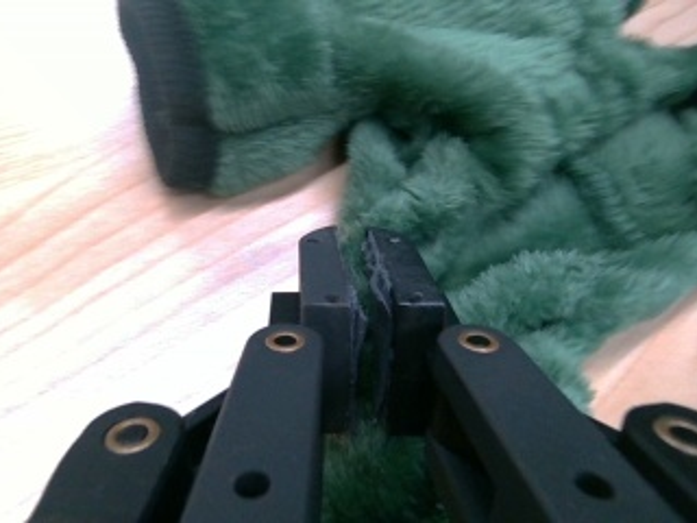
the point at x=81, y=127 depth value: 12.1 centimeters
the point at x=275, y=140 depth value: 12.2 centimeters
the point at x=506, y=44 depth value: 12.8 centimeters
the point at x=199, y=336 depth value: 10.1 centimeters
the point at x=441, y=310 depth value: 7.8 centimeters
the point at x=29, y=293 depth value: 9.7 centimeters
